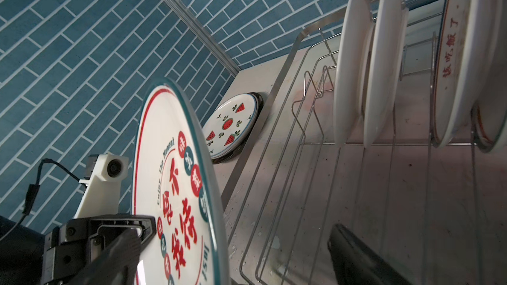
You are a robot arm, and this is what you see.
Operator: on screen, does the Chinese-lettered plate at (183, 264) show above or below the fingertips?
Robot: Below
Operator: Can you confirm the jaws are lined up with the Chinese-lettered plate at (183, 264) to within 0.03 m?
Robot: No
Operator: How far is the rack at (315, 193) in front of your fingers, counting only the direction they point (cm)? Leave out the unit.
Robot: 16.4
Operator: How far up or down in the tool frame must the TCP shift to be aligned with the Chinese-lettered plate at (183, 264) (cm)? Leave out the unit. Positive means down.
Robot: 4.9
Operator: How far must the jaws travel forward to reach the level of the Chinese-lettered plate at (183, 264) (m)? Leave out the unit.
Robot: 0.017
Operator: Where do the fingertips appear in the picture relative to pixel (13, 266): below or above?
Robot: Above
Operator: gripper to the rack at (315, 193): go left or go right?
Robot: right
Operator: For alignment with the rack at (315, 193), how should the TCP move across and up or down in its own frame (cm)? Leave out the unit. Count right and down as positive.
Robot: [12.9, 13.9]
